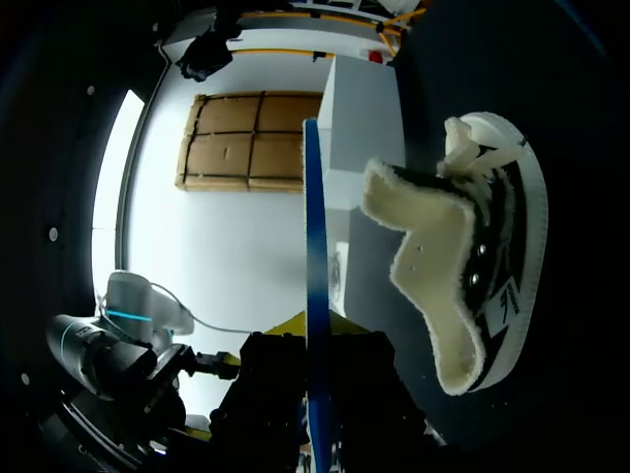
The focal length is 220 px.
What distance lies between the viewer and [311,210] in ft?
0.293

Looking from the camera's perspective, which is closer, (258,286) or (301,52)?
(301,52)

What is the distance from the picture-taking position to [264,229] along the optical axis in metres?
1.511

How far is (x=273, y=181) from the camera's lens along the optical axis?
1401 millimetres

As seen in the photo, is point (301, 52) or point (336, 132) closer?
point (336, 132)

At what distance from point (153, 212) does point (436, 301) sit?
1.898 meters

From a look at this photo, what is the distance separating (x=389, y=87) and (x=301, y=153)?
109.6 centimetres

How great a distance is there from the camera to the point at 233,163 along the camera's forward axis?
4.542 ft

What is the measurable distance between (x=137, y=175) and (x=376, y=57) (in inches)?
93.85

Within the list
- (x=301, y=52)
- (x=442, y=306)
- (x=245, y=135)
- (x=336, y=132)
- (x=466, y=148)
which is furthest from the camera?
(x=245, y=135)

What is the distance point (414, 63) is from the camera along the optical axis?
28.1cm

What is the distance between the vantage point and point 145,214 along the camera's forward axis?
1.395 m

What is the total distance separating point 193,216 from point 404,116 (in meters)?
1.548

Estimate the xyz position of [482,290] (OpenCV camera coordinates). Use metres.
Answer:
(0.102, 0.033, 0.101)

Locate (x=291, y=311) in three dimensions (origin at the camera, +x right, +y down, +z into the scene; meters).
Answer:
(-0.173, 0.550, 1.539)

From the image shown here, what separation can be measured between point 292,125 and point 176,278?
144.3cm

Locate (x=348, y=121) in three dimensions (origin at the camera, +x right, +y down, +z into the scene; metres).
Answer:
(0.058, -0.204, 0.346)

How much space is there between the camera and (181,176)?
4.434ft

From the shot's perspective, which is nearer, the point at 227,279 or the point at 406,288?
the point at 406,288

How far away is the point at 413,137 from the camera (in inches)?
12.73

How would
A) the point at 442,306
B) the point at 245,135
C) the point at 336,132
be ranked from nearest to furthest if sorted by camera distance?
the point at 442,306
the point at 336,132
the point at 245,135

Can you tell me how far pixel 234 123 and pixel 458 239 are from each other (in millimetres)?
1647

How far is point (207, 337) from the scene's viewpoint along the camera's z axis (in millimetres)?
1460
